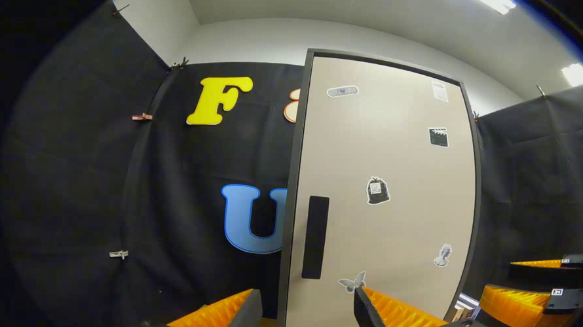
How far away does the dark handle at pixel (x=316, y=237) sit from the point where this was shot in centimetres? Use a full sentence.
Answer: In this image, the depth of the dark handle at pixel (x=316, y=237) is roughly 29.3 centimetres.
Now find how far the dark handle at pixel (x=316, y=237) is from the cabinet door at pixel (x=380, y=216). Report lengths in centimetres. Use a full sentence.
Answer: The 3D distance between the cabinet door at pixel (x=380, y=216) and the dark handle at pixel (x=316, y=237) comes to 11.7 centimetres.
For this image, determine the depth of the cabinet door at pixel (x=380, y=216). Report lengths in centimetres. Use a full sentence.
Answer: The distance from the camera to the cabinet door at pixel (x=380, y=216) is 31.3 centimetres.
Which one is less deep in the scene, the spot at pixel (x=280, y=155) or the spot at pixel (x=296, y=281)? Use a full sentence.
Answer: Measured from the camera, the closer of the spot at pixel (x=280, y=155) and the spot at pixel (x=296, y=281) is the spot at pixel (x=296, y=281).
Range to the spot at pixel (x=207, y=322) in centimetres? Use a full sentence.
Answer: The camera's distance to the spot at pixel (x=207, y=322) comes out to 7.8 centimetres.
